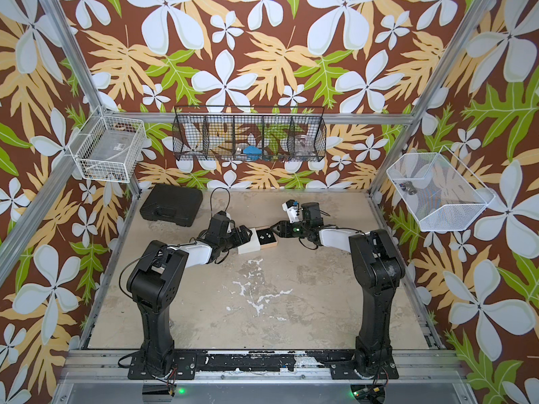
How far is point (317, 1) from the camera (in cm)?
69.0
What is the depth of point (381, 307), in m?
0.597
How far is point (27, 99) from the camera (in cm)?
63.0
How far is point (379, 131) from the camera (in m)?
1.008
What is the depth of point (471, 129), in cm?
71.9
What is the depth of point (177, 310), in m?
0.875
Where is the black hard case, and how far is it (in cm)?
(179, 204), 116.4 cm
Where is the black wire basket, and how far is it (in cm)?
(243, 133), 98.9 cm
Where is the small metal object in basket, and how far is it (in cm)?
(408, 186), 87.1 cm
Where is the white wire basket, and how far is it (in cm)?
(107, 148), 86.2 cm
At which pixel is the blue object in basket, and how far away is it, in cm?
(252, 151), 95.8 cm
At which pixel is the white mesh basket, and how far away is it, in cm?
(440, 194), 83.3 cm
